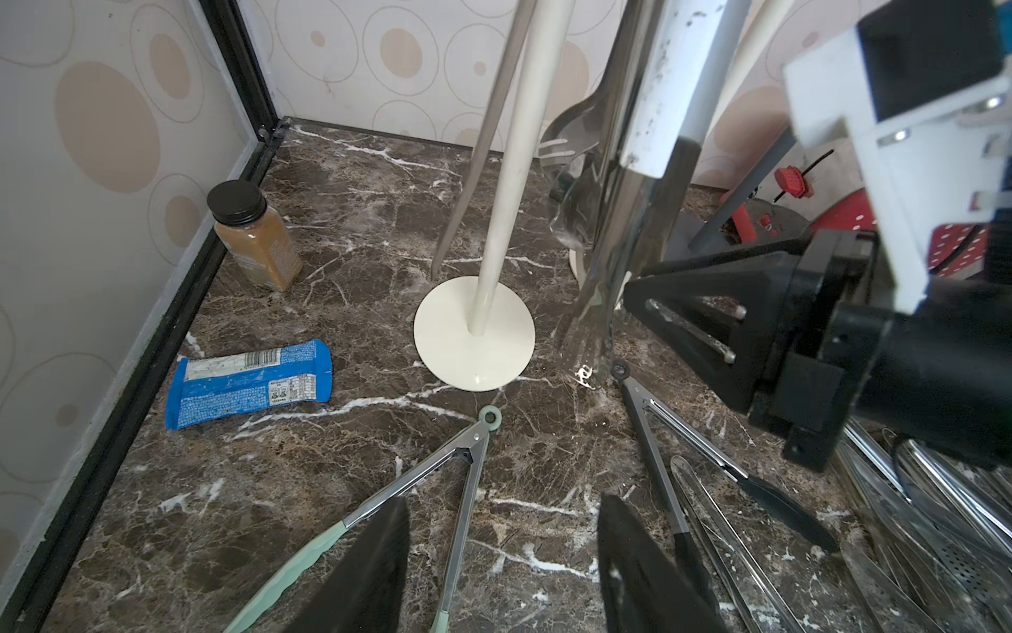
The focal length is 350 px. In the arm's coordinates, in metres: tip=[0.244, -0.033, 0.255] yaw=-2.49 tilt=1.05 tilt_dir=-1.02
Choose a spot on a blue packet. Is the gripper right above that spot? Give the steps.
Blue packet: pixel (254, 381)
Spot straight below the gripper: (454, 546)
Gap right in the image ≈ -0.192 m
Gap up in the image ≈ 0.124 m
Image right, in the arm's axes = (cos(yaw), sin(yaw)) = (cos(-2.49), sin(-2.49)) = (-0.795, -0.606)
Image up, in the arm's axes = (-sin(yaw), cos(yaw)) = (0.606, -0.795)
Move = gap right × image right + gap up × image up = -0.192 × (-0.795, -0.606) + 0.124 × (0.606, -0.795) = (0.228, 0.018) m
Goal = tip + move = (0.244, -0.033) + (0.228, 0.018) = (0.472, -0.015) m
Distance to move = √(0.228² + 0.018²) = 0.229 m
Lined up (within 0.02 m)? 0.229 ≥ 0.02, so no
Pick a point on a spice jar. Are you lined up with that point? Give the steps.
Spice jar: pixel (251, 229)
Spot straight below the gripper: (454, 546)
Gap right in the image ≈ -0.203 m
Gap up in the image ≈ 0.229 m
Image right, in the arm's axes = (cos(yaw), sin(yaw)) = (cos(-2.49), sin(-2.49)) = (-0.795, -0.606)
Image up, in the arm's axes = (-sin(yaw), cos(yaw)) = (0.606, -0.795)
Move = gap right × image right + gap up × image up = -0.203 × (-0.795, -0.606) + 0.229 × (0.606, -0.795) = (0.300, -0.059) m
Goal = tip + move = (0.244, -0.033) + (0.300, -0.059) = (0.544, -0.092) m
Distance to move = √(0.300² + (-0.059)²) = 0.306 m
Lined up (within 0.02 m)? 0.306 ≥ 0.02, so no
